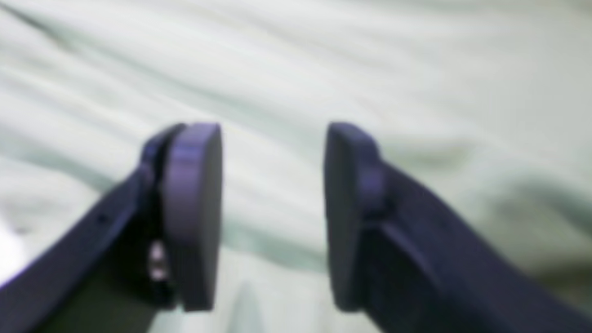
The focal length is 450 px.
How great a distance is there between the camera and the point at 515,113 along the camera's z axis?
189mm

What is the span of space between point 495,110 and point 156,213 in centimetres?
15.5

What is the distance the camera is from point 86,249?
0.071m

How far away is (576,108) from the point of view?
0.608 ft

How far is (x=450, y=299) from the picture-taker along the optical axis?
64mm

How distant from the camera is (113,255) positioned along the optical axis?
0.073 metres

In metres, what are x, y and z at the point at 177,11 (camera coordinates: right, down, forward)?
(-0.065, -0.085, 0.245)

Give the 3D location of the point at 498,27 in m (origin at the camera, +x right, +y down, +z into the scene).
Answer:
(0.086, -0.059, 0.198)

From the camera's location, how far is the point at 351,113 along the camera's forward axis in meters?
0.209

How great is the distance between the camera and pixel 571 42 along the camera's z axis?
0.189 m

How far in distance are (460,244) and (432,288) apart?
1.0 cm

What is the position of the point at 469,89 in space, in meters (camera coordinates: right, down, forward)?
(0.073, -0.033, 0.196)

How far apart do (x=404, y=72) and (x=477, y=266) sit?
0.151m

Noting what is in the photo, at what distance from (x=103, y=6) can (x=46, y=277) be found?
0.772ft

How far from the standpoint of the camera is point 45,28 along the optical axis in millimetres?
266

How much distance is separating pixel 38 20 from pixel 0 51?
34mm

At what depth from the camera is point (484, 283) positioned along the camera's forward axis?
64mm
